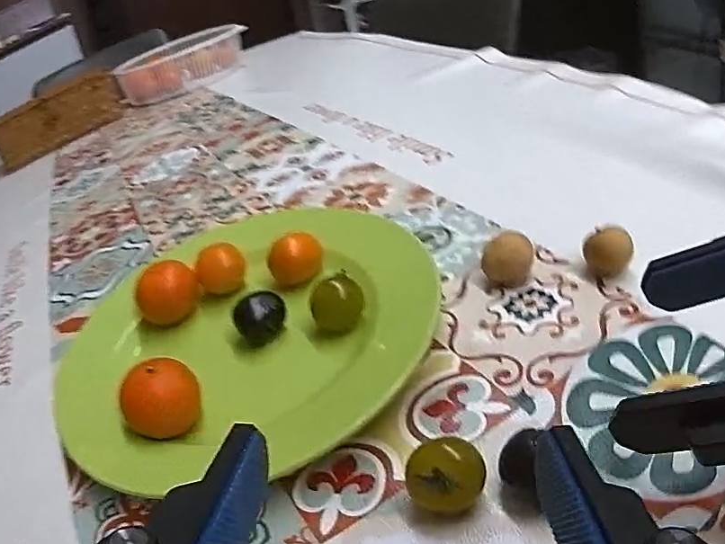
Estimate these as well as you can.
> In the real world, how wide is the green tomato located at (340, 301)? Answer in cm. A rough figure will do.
3 cm
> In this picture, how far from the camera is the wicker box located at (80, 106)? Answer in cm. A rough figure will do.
83 cm
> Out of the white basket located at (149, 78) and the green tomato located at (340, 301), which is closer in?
the green tomato
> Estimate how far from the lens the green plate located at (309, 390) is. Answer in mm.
252 mm
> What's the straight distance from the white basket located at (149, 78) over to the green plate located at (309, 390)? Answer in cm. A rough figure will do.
84 cm
